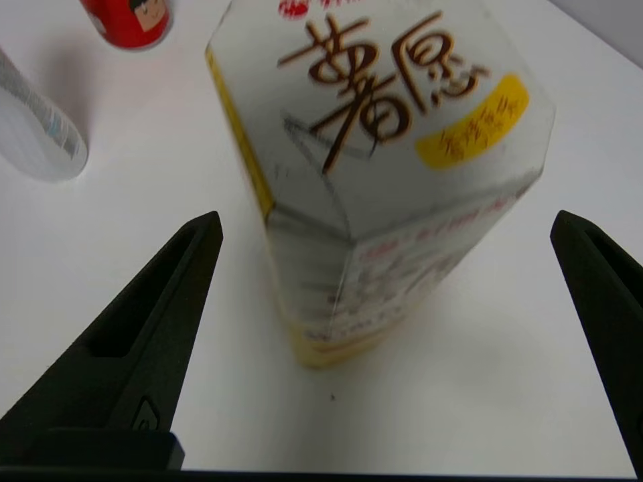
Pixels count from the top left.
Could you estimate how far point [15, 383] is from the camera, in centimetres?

~27.0 cm

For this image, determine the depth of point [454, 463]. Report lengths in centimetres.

~25.3 cm

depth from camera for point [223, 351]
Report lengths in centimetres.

~27.4 cm

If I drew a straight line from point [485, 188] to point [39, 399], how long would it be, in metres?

~0.077 m

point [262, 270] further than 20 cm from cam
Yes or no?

yes

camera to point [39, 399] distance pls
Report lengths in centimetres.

~6.7 cm

